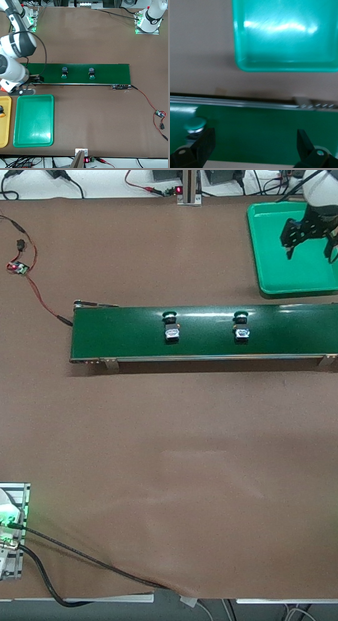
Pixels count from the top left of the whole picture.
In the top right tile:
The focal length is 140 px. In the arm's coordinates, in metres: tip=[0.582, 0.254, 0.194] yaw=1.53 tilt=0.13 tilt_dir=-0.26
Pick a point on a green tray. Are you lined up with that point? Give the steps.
Green tray: at (294, 30)
Spot straight below the gripper: (263, 86)
Gap right in the picture ≈ 0.073 m
Gap up in the picture ≈ 0.132 m
Picture right, in the arm's axes = (cos(yaw), sin(yaw)) = (cos(1.53), sin(1.53)) = (0.041, 0.999)
Picture up, in the arm's axes = (-sin(yaw), cos(yaw)) = (-0.999, 0.041)
Move = gap right × picture right + gap up × picture up = 0.073 × (0.041, 0.999) + 0.132 × (-0.999, 0.041) = (-0.129, 0.078) m
Goal = tip + move = (0.582, 0.254) + (-0.129, 0.078) = (0.453, 0.332) m
Length of the move = √((-0.129)² + 0.078²) = 0.151 m
Lined up (within 0.02 m)? 0.151 ≥ 0.02, so no
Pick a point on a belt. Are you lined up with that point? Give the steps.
Belt: at (258, 131)
Spot straight below the gripper: (263, 86)
Gap right in the picture ≈ -0.009 m
Gap up in the picture ≈ -0.086 m
Picture right, in the arm's axes = (cos(yaw), sin(yaw)) = (cos(1.53), sin(1.53)) = (0.041, 0.999)
Picture up, in the arm's axes = (-sin(yaw), cos(yaw)) = (-0.999, 0.041)
Move = gap right × picture right + gap up × picture up = -0.009 × (0.041, 0.999) + (-0.086) × (-0.999, 0.041) = (0.086, -0.013) m
Goal = tip + move = (0.582, 0.254) + (0.086, -0.013) = (0.668, 0.241) m
Length of the move = √(0.086² + (-0.013)²) = 0.087 m
Lined up (within 0.02 m)? 0.087 ≥ 0.02, so no
